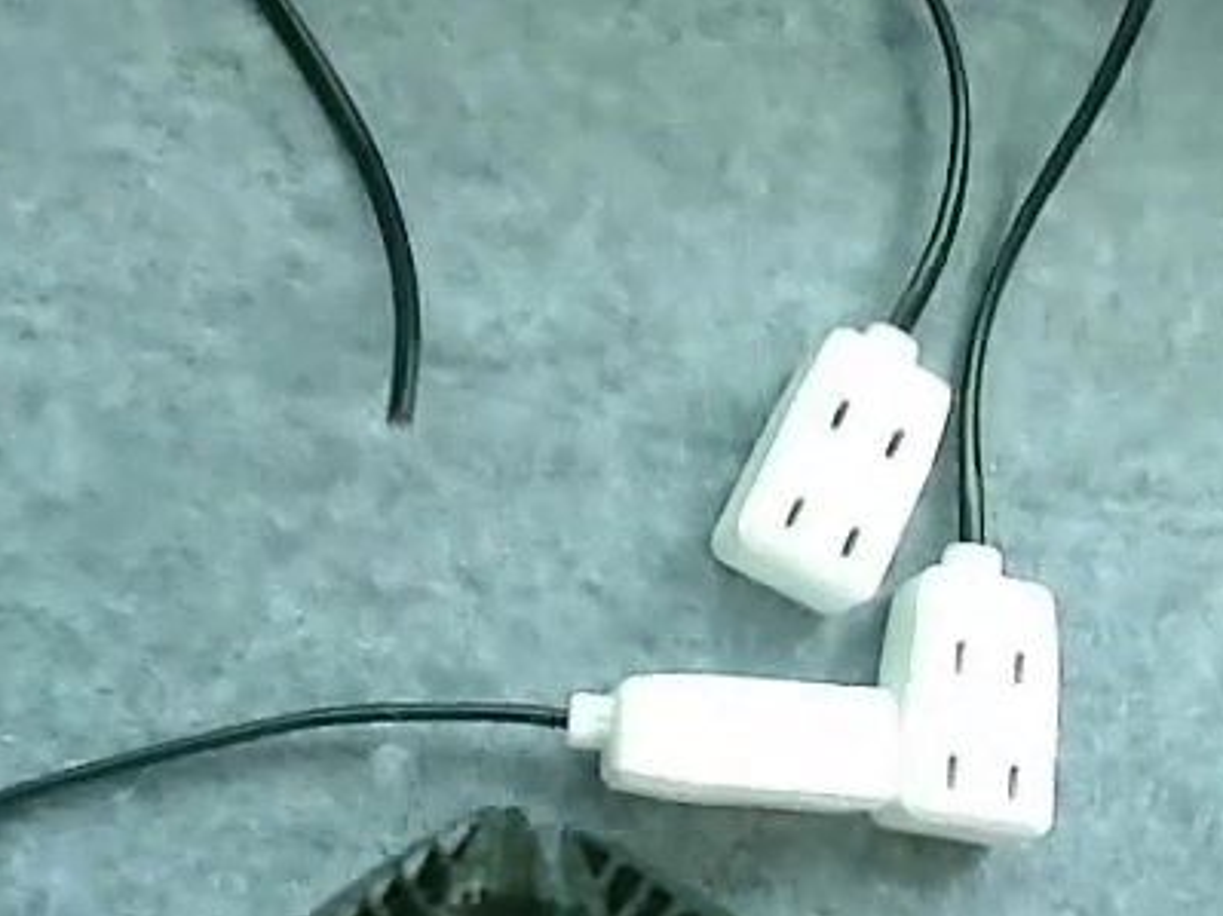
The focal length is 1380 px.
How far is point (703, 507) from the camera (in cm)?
27.1
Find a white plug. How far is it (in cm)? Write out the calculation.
Location: (826, 494)
Edges: (780, 592), (908, 335)
Apparent size = sqrt((908 - 780)^2 + (592 - 335)^2) = 287 px
Real size ≈ 5.8 cm
Distance = focal length * real size / apparent size = 1380 * 5.8 / 287 = 27.9 cm
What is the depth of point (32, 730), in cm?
23.8
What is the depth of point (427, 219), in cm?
27.2
